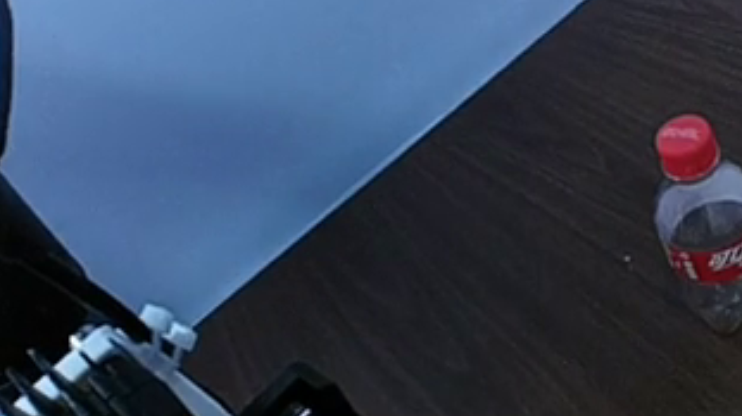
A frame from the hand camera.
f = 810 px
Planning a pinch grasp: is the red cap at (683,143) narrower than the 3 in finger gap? yes
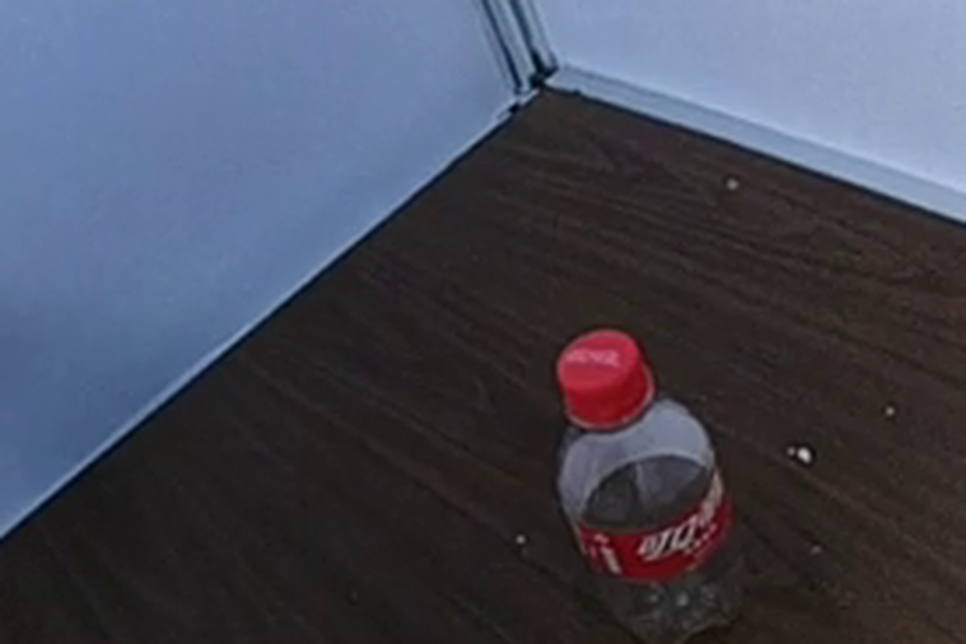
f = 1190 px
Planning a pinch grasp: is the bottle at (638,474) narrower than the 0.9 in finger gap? no
